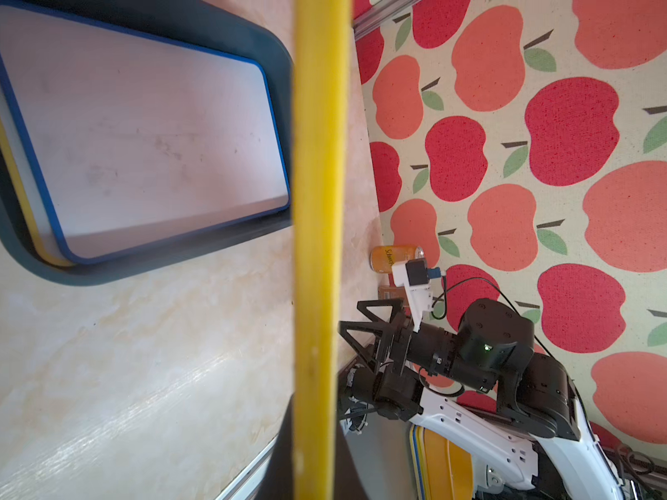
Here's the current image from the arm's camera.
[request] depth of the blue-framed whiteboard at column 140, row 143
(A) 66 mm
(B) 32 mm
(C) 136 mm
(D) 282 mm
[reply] (D)
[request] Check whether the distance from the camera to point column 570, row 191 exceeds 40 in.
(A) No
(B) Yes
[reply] (A)
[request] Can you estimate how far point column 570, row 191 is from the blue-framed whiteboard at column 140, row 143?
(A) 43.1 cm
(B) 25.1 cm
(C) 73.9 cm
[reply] (C)
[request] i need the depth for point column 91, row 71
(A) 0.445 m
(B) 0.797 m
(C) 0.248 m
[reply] (C)
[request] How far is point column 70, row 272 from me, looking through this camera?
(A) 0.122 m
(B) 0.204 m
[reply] (B)
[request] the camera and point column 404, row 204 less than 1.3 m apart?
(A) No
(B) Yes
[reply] (B)
